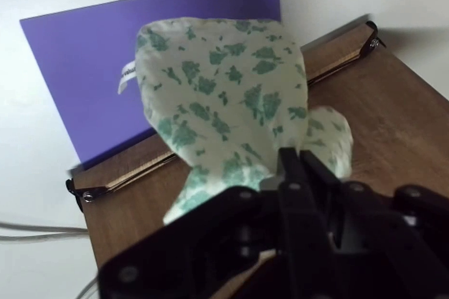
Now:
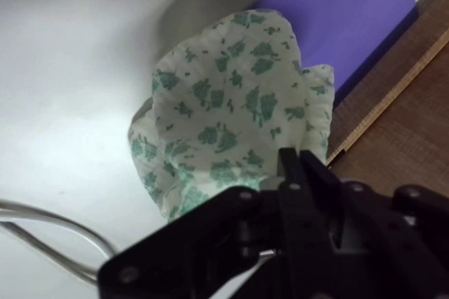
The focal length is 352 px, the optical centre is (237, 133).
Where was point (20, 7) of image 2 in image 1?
out of view
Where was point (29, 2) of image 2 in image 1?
out of view
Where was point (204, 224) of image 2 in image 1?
on the gripper
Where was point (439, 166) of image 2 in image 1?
hidden
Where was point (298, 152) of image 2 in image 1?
on the gripper
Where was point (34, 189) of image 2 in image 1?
out of view
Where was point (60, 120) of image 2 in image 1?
out of view
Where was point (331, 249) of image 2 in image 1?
on the gripper
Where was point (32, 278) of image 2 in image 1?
out of view
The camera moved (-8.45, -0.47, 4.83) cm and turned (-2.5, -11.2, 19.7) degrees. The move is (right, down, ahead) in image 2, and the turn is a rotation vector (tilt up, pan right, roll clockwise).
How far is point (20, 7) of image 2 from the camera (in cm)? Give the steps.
Match in image 1: out of view, so can't triangulate
Depth ≈ 24.8 cm
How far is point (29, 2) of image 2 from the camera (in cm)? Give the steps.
Match in image 1: out of view, so can't triangulate
Depth ≈ 24.8 cm
